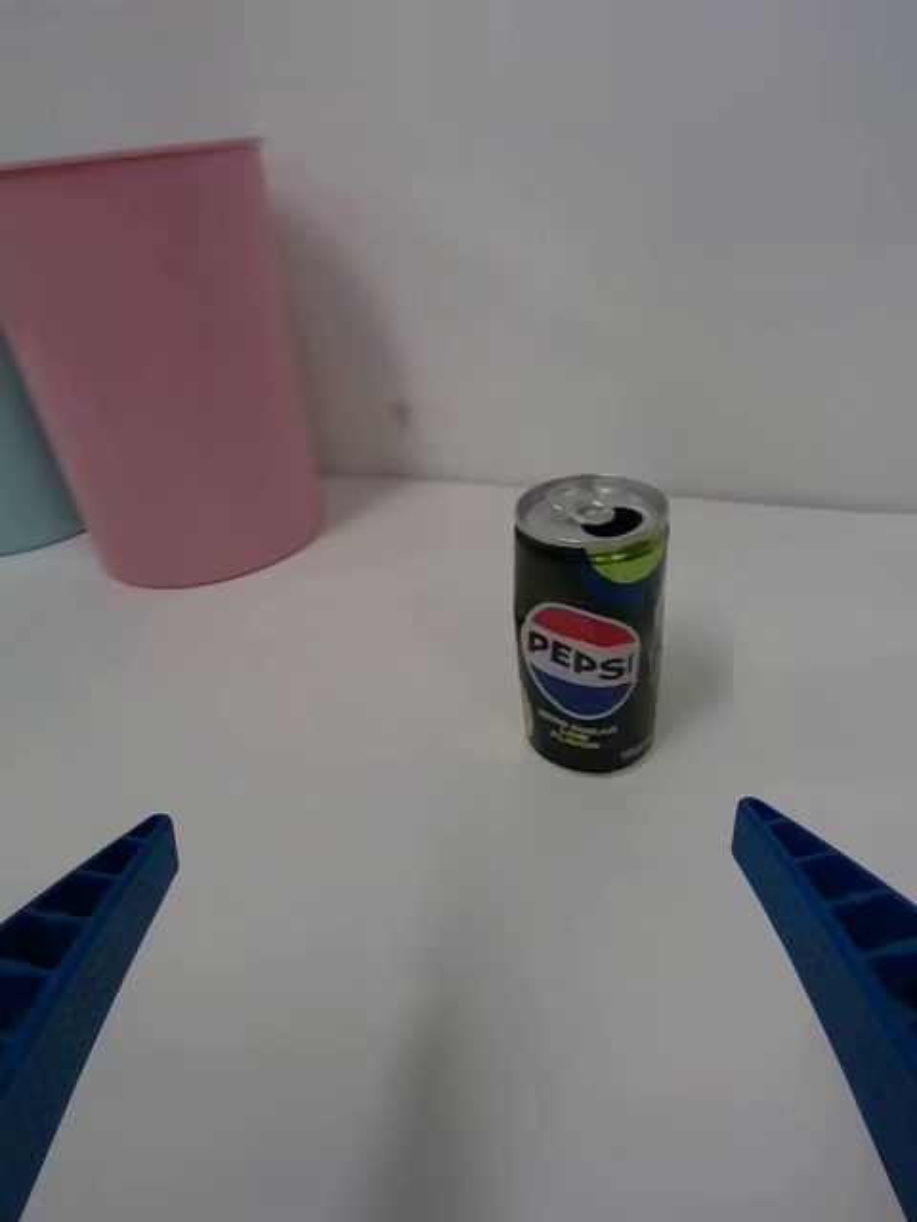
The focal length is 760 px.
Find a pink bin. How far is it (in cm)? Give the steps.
Location: (174, 354)
Opposite edges: (114, 155), (195, 585)
Span in pixels = sqrt((195 - 114)^2 + (585 - 155)^2) = 438 px
True span ≈ 21.8 cm
Distance from the camera = focal length * true span / span in pixels = 760 * 21.8 / 438 = 37.8 cm
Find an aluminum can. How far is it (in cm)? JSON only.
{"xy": [593, 623], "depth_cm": 25.1}
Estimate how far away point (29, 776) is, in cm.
31.7
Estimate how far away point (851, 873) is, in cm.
11.6
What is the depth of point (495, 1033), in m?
0.210
